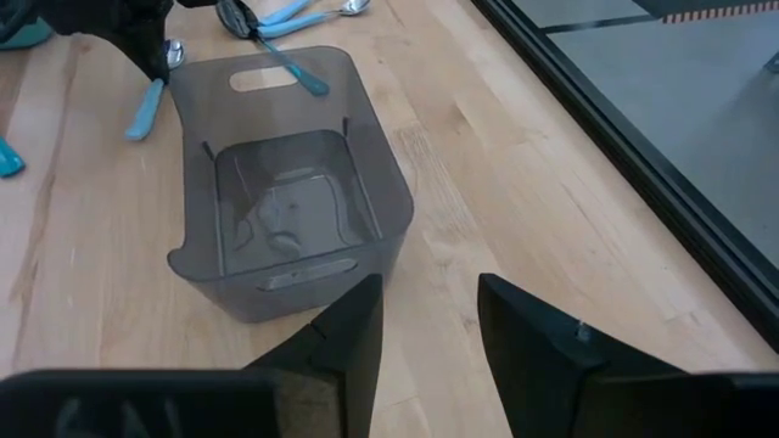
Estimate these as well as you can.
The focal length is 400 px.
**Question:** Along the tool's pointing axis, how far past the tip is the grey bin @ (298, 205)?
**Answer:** 0.216 m or so.

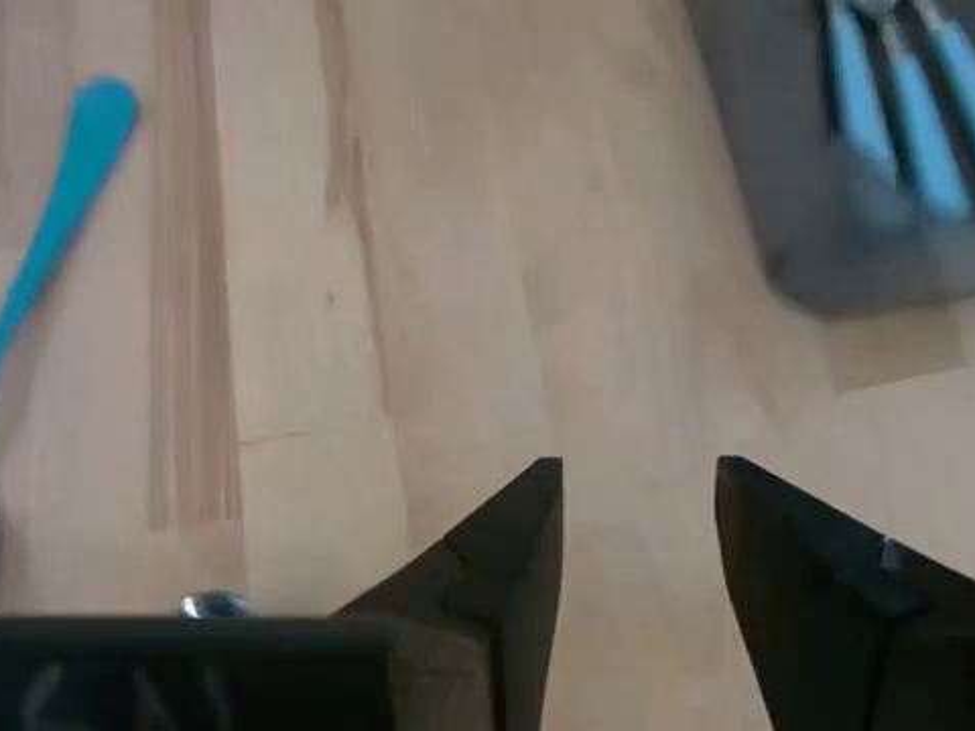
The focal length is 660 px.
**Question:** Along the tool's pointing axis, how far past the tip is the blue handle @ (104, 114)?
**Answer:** 0.142 m or so.

